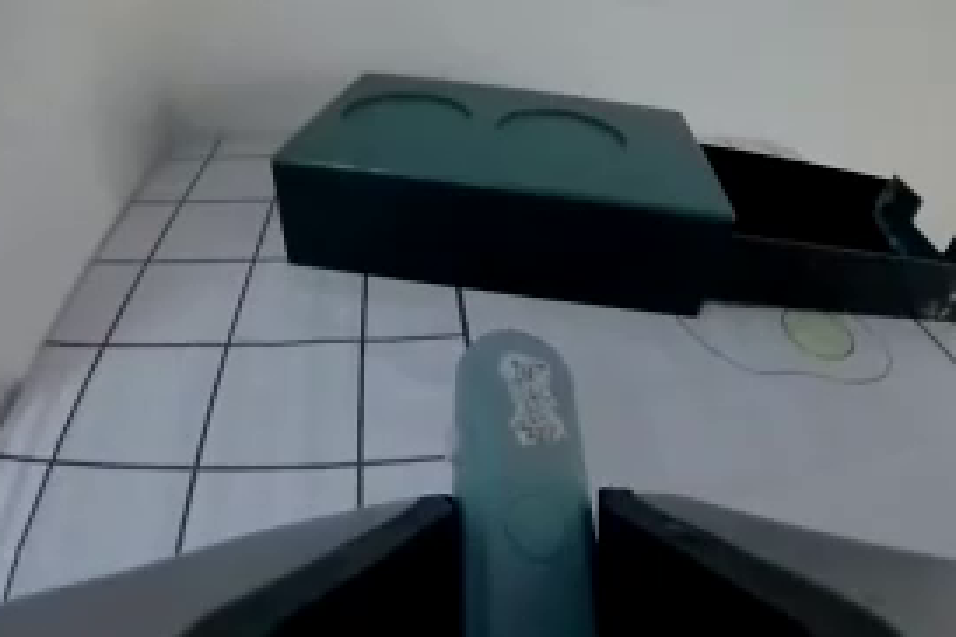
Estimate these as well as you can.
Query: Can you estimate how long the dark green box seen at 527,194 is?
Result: 234 millimeters
